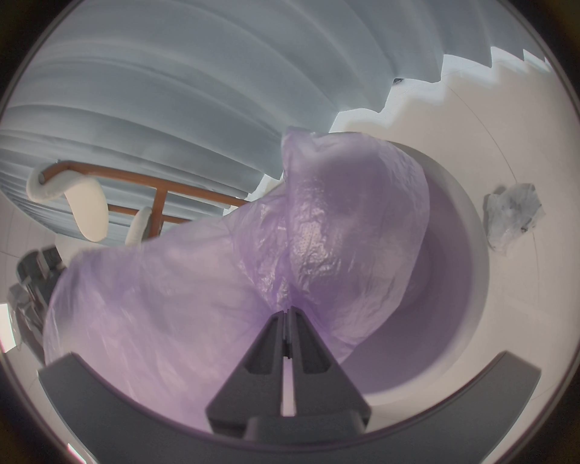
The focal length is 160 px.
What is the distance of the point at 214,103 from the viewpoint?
0.32 m

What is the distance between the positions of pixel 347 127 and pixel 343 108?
6.7 cm

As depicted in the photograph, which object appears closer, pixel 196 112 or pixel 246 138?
pixel 196 112

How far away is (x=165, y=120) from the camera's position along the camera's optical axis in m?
0.28

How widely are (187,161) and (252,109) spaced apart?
11.52 inches

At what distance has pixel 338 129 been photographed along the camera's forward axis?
40.2 centimetres

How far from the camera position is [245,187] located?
2.148ft

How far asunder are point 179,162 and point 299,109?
446 mm

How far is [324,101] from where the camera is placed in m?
0.34

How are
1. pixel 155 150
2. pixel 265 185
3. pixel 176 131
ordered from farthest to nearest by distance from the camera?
pixel 265 185, pixel 155 150, pixel 176 131

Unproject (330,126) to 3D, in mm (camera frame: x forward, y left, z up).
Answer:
(395, -120, 310)

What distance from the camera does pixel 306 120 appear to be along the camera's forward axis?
0.37 meters

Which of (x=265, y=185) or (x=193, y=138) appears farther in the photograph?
(x=265, y=185)

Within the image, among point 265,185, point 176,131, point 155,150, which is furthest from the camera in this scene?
point 265,185

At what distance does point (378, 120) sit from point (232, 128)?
1.307ft

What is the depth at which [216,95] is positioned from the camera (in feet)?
1.02

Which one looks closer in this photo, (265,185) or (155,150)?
(155,150)

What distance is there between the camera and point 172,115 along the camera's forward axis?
281mm

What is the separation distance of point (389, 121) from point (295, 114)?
0.785ft

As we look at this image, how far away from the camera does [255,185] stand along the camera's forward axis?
66.6 cm

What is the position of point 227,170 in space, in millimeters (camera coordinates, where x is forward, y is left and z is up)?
(558, 239, 242)

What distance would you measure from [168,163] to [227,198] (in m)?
0.31

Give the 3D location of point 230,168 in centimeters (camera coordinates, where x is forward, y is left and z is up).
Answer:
(55.5, 22.5, 24.6)
